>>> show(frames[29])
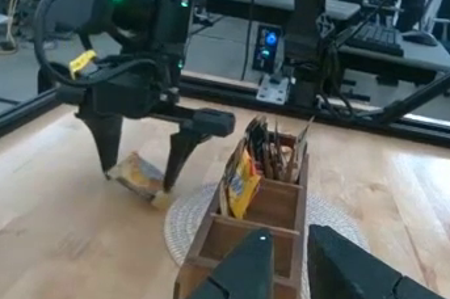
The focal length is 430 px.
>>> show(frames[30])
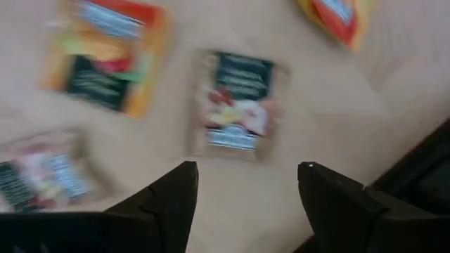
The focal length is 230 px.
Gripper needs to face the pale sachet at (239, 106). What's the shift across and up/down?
1 millimetre left / 10 millimetres up
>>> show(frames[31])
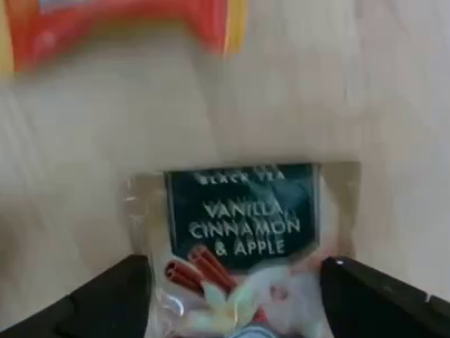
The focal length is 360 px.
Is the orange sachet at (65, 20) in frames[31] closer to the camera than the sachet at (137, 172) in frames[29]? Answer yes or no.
yes
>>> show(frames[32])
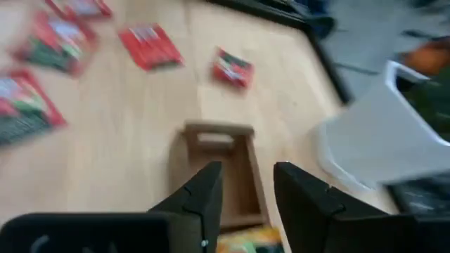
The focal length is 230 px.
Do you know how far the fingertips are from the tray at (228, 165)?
roughly 149 millimetres
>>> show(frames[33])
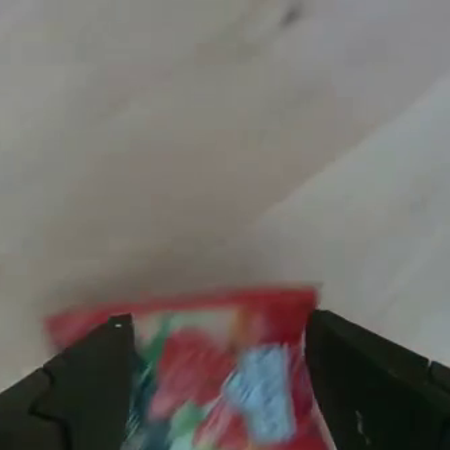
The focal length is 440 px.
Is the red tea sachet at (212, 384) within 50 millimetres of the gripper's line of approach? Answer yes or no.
yes
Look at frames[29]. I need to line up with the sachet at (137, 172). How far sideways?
126 millimetres left
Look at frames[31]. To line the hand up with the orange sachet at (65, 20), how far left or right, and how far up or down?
40 millimetres left / 65 millimetres up
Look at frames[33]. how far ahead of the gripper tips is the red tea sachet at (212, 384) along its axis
roughly 10 millimetres
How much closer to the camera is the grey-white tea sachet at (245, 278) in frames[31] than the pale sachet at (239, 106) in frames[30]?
75 millimetres
